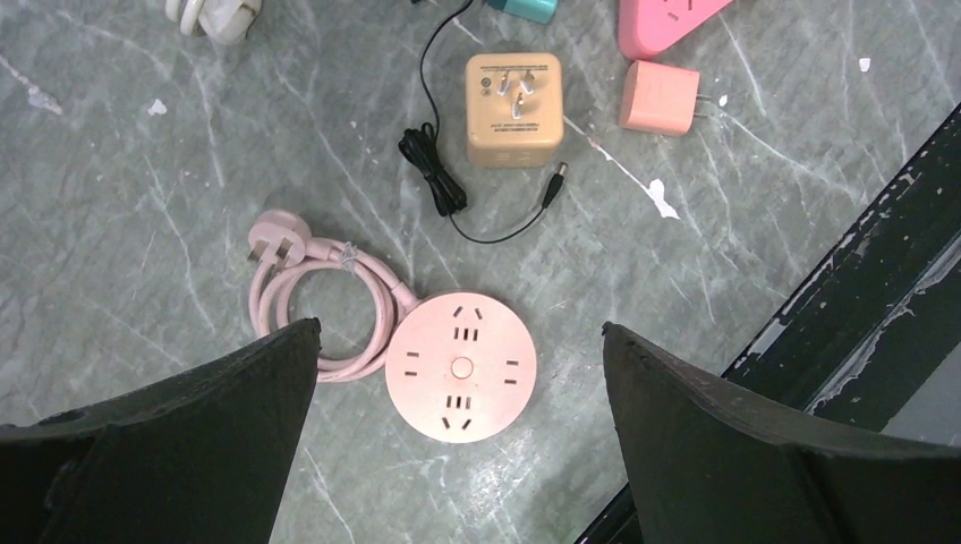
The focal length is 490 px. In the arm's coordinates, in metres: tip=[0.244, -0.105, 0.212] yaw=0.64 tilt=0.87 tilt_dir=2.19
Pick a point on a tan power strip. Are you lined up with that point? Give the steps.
Tan power strip: pixel (511, 79)
Spot straight below the gripper: (464, 296)
Error right in the image: about 0.027 m
Error up in the image: about 0.130 m
Image right, in the arm's axes = (cos(yaw), sin(yaw)) = (cos(0.64), sin(0.64)) = (0.802, 0.597)
Image up, in the arm's axes = (-sin(yaw), cos(yaw)) = (-0.597, 0.802)
Move = error right * image right + error up * image up = 0.027 * (0.802, 0.597) + 0.130 * (-0.597, 0.802) = (-0.056, 0.120) m
New position = tip + move = (0.244, -0.105) + (-0.056, 0.120) = (0.188, 0.015) m
Length of the move = sqrt((-0.056)^2 + 0.120^2) = 0.132 m
Lined up (within 0.02 m)? 0.132 >= 0.02, so no
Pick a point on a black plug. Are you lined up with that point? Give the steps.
Black plug: pixel (555, 184)
Spot straight below the gripper: (464, 296)
Error right in the image: about 0.063 m
Error up in the image: about 0.078 m
Image right, in the arm's axes = (cos(yaw), sin(yaw)) = (cos(0.64), sin(0.64)) = (0.802, 0.597)
Image up, in the arm's axes = (-sin(yaw), cos(yaw)) = (-0.597, 0.802)
Move = error right * image right + error up * image up = 0.063 * (0.802, 0.597) + 0.078 * (-0.597, 0.802) = (0.004, 0.100) m
New position = tip + move = (0.244, -0.105) + (0.004, 0.100) = (0.248, -0.005) m
Length of the move = sqrt(0.004^2 + 0.100^2) = 0.100 m
Lined up (within 0.02 m)? 0.100 >= 0.02, so no
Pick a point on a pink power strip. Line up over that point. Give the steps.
Pink power strip: pixel (658, 22)
Spot straight below the gripper: (464, 296)
Error right in the image: about 0.124 m
Error up in the image: about 0.178 m
Image right, in the arm's axes = (cos(yaw), sin(yaw)) = (cos(0.64), sin(0.64)) = (0.802, 0.597)
Image up, in the arm's axes = (-sin(yaw), cos(yaw)) = (-0.597, 0.802)
Move = error right * image right + error up * image up = 0.124 * (0.802, 0.597) + 0.178 * (-0.597, 0.802) = (-0.007, 0.217) m
New position = tip + move = (0.244, -0.105) + (-0.007, 0.217) = (0.237, 0.112) m
Length of the move = sqrt((-0.007)^2 + 0.217^2) = 0.217 m
Lined up already (within 0.02 m)? 0.217 >= 0.02, so no
